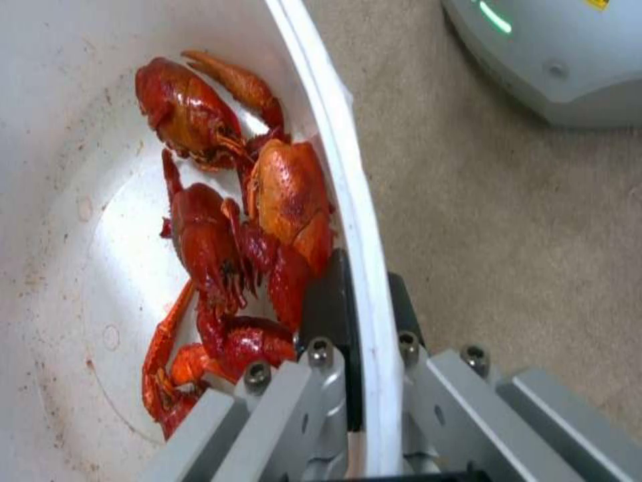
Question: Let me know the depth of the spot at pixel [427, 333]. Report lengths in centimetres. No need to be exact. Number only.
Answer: 67

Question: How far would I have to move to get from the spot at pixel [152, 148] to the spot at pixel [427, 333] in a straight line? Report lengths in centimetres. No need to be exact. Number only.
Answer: 59

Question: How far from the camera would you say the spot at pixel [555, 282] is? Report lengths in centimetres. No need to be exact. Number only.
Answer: 59

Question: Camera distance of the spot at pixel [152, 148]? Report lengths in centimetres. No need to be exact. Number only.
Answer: 21

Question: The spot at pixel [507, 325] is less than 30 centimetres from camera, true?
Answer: no

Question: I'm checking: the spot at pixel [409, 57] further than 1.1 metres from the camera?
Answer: no

